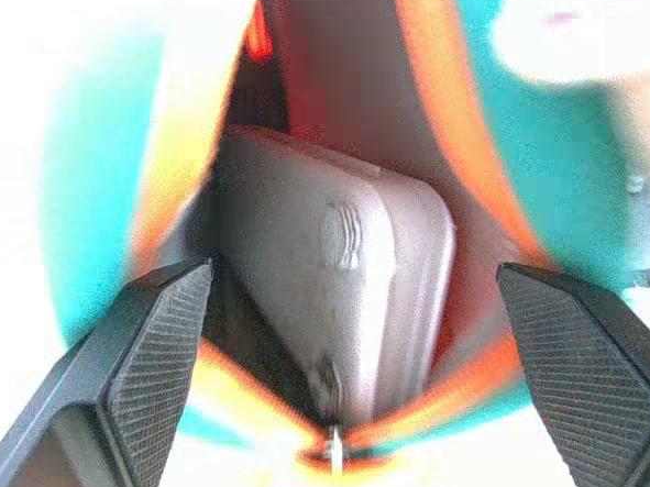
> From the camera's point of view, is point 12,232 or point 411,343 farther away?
Point 411,343.
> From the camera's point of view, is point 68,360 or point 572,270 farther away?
Point 572,270.
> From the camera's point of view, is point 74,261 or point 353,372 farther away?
Point 353,372.
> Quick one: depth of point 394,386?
14.0 centimetres.
